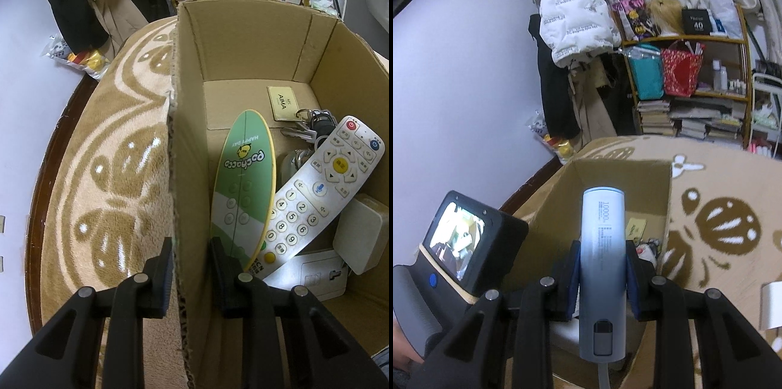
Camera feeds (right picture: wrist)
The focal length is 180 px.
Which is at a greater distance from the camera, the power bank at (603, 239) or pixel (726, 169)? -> pixel (726, 169)
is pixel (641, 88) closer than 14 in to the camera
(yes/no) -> no
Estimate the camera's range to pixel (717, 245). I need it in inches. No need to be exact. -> roughly 8 in
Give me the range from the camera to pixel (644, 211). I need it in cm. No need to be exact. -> roughly 29 cm
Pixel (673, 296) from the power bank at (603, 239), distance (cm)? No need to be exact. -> roughly 5 cm
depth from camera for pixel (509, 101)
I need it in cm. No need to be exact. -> roughly 97 cm
